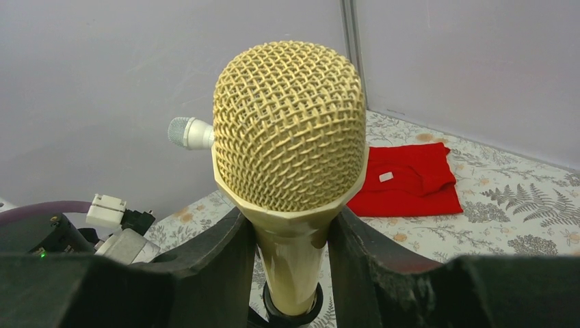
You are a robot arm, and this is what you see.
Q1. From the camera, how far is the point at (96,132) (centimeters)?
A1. Looks like 58.6 cm.

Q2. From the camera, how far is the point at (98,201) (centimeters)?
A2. Looks like 17.3 cm.

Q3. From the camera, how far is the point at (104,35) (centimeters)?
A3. Looks like 53.8 cm.

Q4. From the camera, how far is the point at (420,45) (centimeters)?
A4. Looks like 66.6 cm.

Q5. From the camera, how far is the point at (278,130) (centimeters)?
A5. Looks like 7.7 cm.

